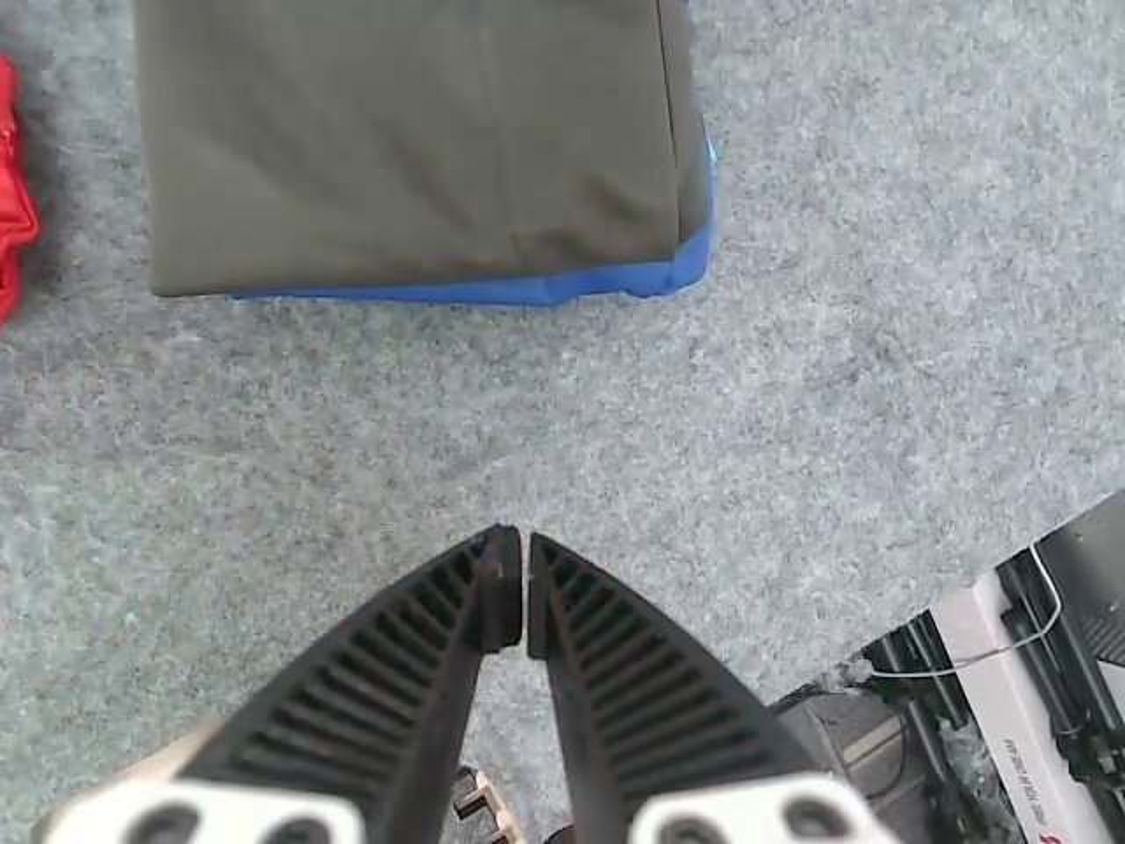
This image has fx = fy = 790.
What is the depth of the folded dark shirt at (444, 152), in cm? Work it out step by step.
True size ≈ 15.1 cm
Opposite edges: (145, 152), (712, 152)
Apparent size = 712 − 145 = 567 px
Depth = focal length × true size / apparent size = 790 × 15.1 / 567 = 21.0 cm
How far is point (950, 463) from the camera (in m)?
0.320
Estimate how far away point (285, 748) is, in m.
0.083
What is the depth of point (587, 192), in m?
0.212
